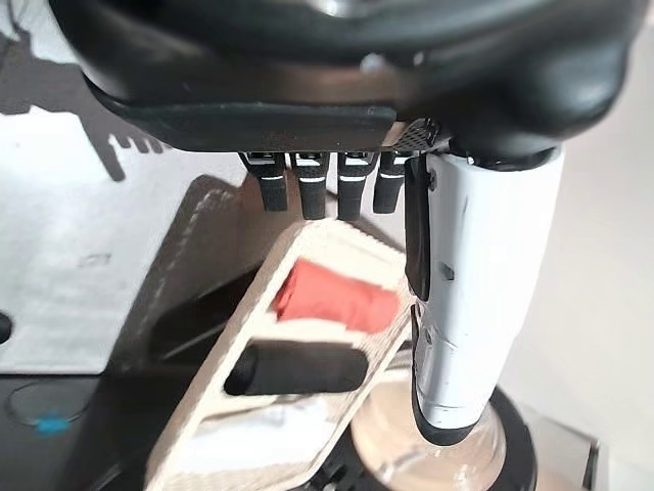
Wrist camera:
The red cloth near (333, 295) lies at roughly 393 millimetres from the camera.
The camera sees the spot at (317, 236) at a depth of 333 millimetres.
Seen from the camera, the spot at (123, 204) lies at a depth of 532 millimetres.
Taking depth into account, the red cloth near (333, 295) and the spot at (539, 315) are 1803 millimetres apart.
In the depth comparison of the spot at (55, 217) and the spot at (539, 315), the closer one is the spot at (55, 217).
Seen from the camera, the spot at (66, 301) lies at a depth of 517 millimetres.
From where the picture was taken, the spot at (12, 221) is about 449 millimetres away.
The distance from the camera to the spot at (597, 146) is 1625 millimetres.
